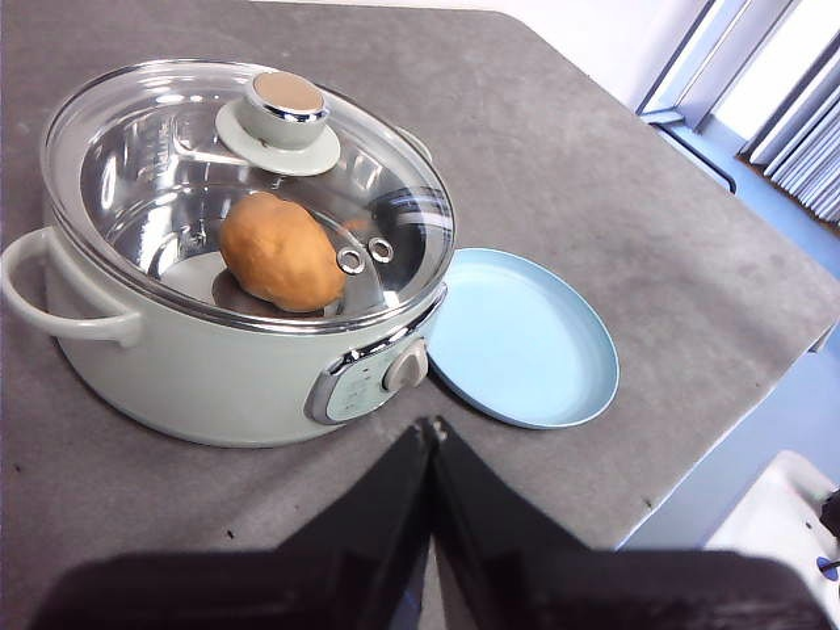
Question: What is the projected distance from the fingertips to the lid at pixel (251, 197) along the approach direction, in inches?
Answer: about 11.6 in

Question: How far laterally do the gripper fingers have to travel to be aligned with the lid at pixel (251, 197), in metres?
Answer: 0.122 m to the left

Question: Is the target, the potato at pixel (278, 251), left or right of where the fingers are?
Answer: left

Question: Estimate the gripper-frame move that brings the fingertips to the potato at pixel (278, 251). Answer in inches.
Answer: 3.8 in to the left, then 0.9 in down, then 10.0 in forward

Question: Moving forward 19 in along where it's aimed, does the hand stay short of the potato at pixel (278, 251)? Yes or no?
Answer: no

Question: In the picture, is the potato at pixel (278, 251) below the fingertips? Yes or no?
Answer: no

